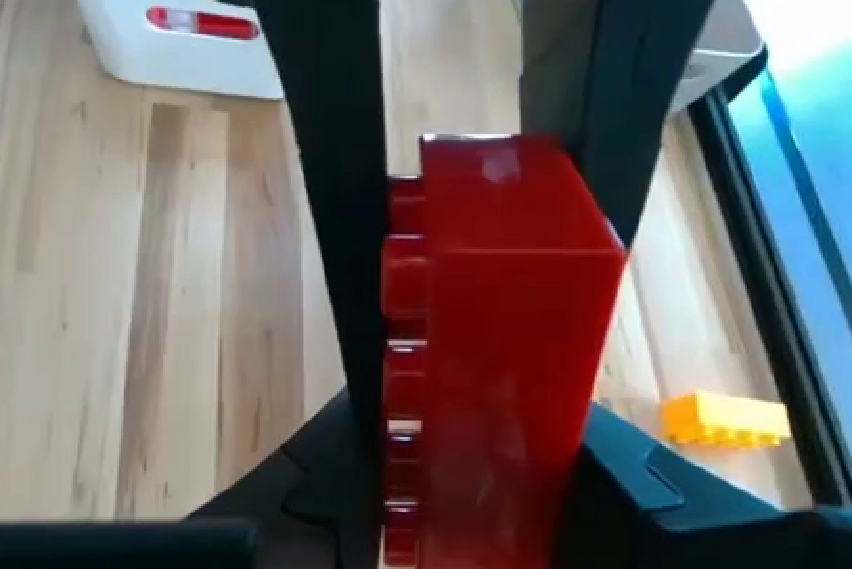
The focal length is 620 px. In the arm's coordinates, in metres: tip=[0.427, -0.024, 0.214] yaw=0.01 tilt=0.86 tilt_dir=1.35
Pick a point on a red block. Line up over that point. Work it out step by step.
Red block: at (504, 255)
Where the gripper would land: (453, 394)
Gap right in the picture ≈ -0.013 m, after correcting for the viewing angle (in raw pixels, the point is right of the landing spot)
Gap up in the picture ≈ -0.002 m
Picture right, in the arm's axes = (cos(yaw), sin(yaw)) = (cos(0.01), sin(0.01)) = (1.000, 0.010)
Picture up, in the arm's axes = (-sin(yaw), cos(yaw)) = (-0.010, 1.000)
Move = gap right * picture right + gap up * picture up = -0.013 * (1.000, 0.010) + (-0.002) * (-0.010, 1.000) = (-0.013, -0.002) m
Target = tip + move = (0.427, -0.024) + (-0.013, -0.002) = (0.414, -0.026) m
Distance to move = sqrt((-0.013)^2 + (-0.002)^2) = 0.013 m
Lined up before moving (within 0.02 m)? 0.013 < 0.02, so yes
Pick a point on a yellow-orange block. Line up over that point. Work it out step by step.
Yellow-orange block: at (709, 418)
Where the gripper would land: (453, 394)
Gap right in the picture ≈ 0.228 m
Gap up in the picture ≈ 0.064 m, after correcting for the viewing angle (in raw pixels, the point is below the landing spot)
Picture right, in the arm's axes = (cos(yaw), sin(yaw)) = (cos(0.01), sin(0.01)) = (1.000, 0.010)
Picture up, in the arm's axes = (-sin(yaw), cos(yaw)) = (-0.010, 1.000)
Move = gap right * picture right + gap up * picture up = 0.228 * (1.000, 0.010) + 0.064 * (-0.010, 1.000) = (0.227, 0.066) m
Target = tip + move = (0.427, -0.024) + (0.227, 0.066) = (0.654, 0.042) m
Distance to move = sqrt(0.227^2 + 0.066^2) = 0.236 m
Lined up before moving (within 0.02 m)? 0.236 >= 0.02, so no
